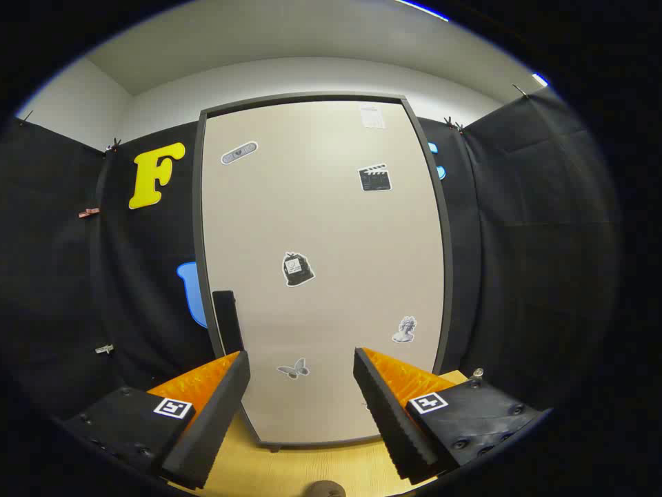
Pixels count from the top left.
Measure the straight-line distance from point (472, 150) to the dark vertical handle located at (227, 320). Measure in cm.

131.6cm

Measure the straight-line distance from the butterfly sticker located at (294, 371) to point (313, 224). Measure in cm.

26.1cm

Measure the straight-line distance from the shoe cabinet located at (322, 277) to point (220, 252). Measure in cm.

15.8cm

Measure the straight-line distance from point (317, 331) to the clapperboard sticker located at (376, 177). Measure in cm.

27.8cm

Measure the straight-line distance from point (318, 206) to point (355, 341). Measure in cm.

23.4cm

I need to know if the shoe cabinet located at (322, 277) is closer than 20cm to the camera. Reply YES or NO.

NO

